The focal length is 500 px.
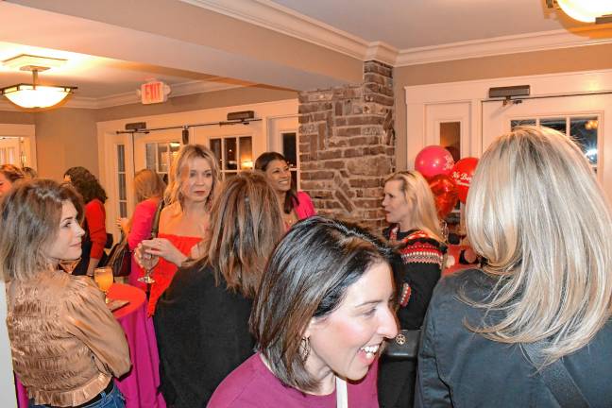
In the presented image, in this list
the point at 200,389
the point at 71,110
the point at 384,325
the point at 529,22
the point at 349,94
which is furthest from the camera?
the point at 71,110

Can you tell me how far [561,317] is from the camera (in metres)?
0.99

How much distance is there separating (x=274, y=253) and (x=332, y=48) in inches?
129

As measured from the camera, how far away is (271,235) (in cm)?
159

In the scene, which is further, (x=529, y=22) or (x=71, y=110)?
(x=71, y=110)

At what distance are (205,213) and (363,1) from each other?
1.70 metres

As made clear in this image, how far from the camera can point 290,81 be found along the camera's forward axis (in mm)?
4156

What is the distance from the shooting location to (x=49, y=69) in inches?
184

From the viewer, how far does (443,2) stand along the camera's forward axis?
3.18 meters

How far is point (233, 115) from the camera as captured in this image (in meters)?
5.45

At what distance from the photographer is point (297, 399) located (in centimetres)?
93

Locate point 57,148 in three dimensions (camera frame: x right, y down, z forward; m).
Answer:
(-3.30, -0.73, 6.67)

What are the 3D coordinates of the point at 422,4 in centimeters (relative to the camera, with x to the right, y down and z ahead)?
(75, -128, 321)

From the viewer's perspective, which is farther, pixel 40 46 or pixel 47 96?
pixel 47 96

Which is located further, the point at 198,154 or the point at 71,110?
the point at 71,110

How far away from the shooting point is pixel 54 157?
6656mm

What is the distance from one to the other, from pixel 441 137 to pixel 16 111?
541cm

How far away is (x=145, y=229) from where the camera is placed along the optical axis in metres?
2.77

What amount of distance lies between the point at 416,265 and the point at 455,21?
2.22 metres

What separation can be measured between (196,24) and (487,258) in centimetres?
232

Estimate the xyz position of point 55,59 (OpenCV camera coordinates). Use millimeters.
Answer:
(-2142, -1238, 4293)

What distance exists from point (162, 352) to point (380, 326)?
3.19 feet

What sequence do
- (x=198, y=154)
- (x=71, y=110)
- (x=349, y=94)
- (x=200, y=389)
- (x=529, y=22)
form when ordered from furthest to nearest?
(x=71, y=110), (x=349, y=94), (x=529, y=22), (x=198, y=154), (x=200, y=389)
